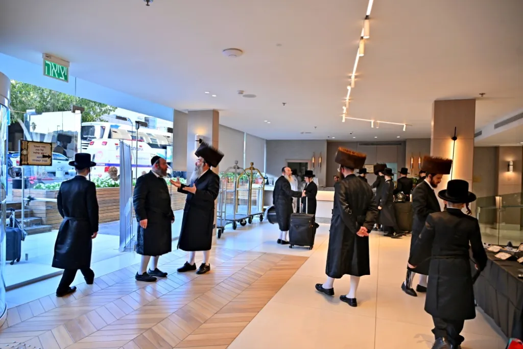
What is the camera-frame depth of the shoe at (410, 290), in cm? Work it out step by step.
Opposite edges: (401, 285), (416, 296)
Physical size across the line of sight ≈ 26.3 cm
Size in the image = sqrt((416 - 401)^2 + (296 - 285)^2) = 19 px
Focal length ≈ 350 px
Distance = focal length * physical size / size in the image = 350 * 26.3 / 19 = 484.5 cm
